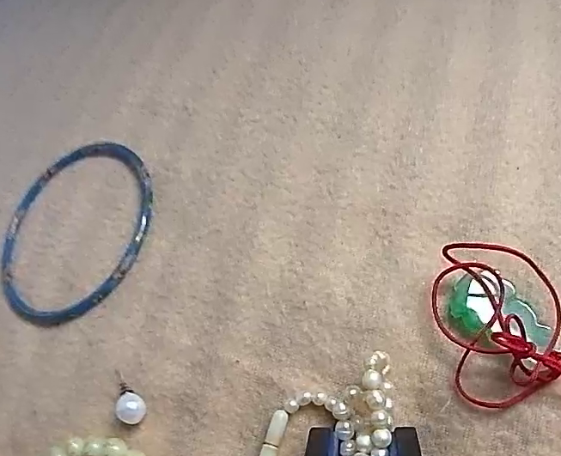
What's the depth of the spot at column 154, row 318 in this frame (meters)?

0.156 meters

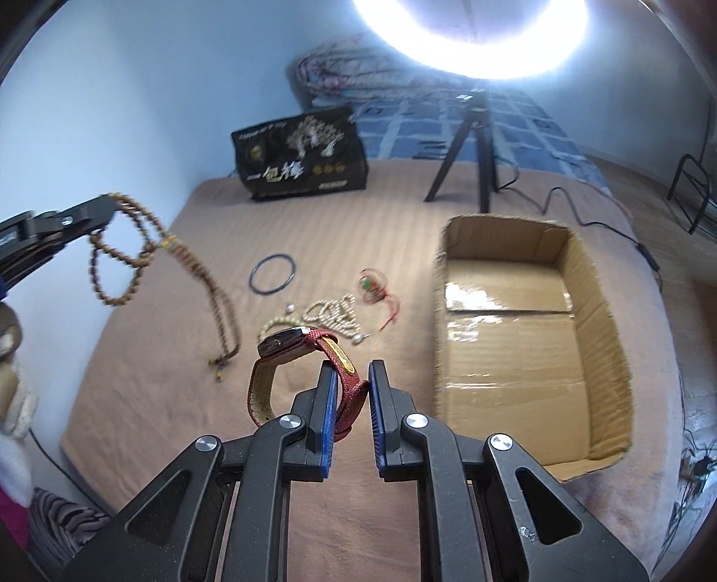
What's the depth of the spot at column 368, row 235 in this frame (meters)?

0.386 meters

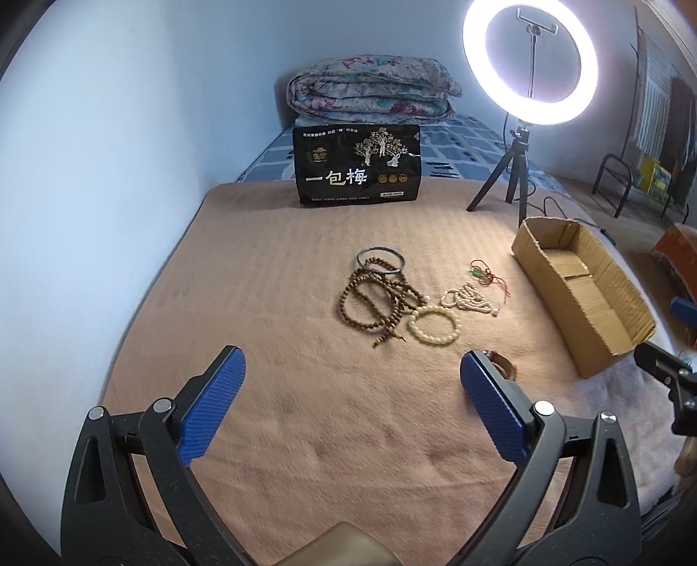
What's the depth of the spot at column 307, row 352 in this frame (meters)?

0.287 meters

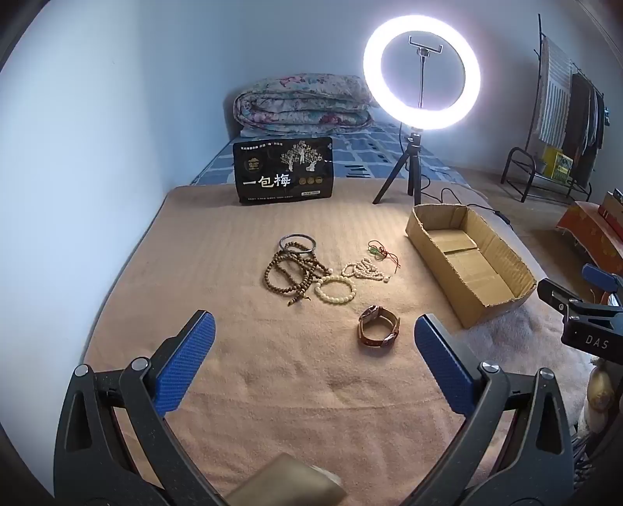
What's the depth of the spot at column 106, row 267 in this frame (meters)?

0.352 meters

